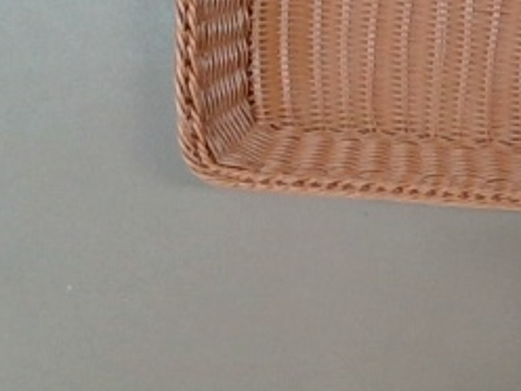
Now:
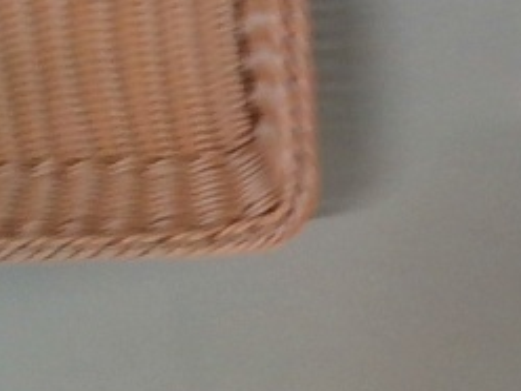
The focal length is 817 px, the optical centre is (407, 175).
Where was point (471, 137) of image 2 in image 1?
out of view
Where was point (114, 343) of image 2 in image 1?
[470, 292]
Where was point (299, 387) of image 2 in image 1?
out of view
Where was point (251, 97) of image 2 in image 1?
out of view
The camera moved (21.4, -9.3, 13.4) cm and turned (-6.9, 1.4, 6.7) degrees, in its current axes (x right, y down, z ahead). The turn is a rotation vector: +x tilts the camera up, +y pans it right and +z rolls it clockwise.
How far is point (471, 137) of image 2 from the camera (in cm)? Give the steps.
In image 1: out of view, so can't triangulate
Estimated depth ≈ 45.6 cm
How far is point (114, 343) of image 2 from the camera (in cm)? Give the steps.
In image 1: (470, 292)
Lens distortion: small
Without the rotation = (470, 292) rotated by (6.9, -1.4, -6.7) degrees = (457, 186)
Shift in x = 457 - 114 = 343 px
Pixels from centre = 457 - 407 = 50 px
Depth = (focal length * move right - pixels from centre * move ahead) / shift = (817 * 21.4 - 50 * 13.4) / 343 = (17483.8 - 670) / 343 = 16813.8 / 343 = 49.0 cm
